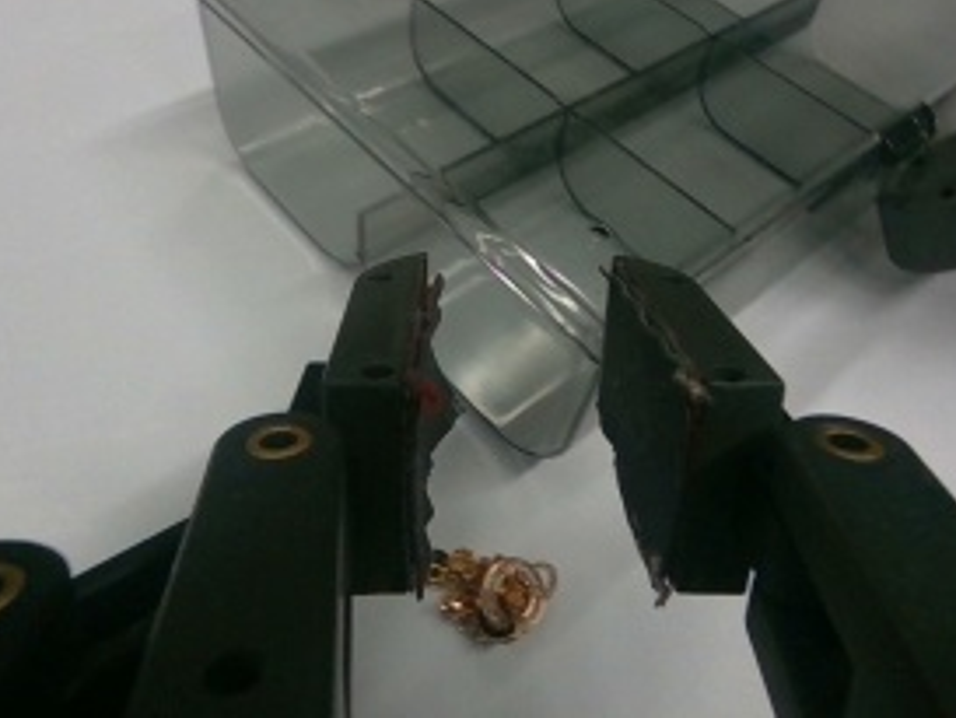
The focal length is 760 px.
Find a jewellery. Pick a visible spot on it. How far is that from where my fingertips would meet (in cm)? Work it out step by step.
Where the fingertips would meet: at (513, 349), depth ≈ 11.4 cm
Jewellery: at (495, 586), depth ≈ 13.5 cm
Forward = object depth - fingertip depth = 13.5 - 11.4 = 2.1 cm
Right of the fingertips ≈ -0.1 cm
Down from the fingertips ≈ 4.4 cm
Total distance = √(forward² + right² + down²) = √(2.1² + (-0.1)² + 4.4²) = 4.9 cm
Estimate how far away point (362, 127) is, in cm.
14.1
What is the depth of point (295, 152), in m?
0.17
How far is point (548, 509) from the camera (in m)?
0.15
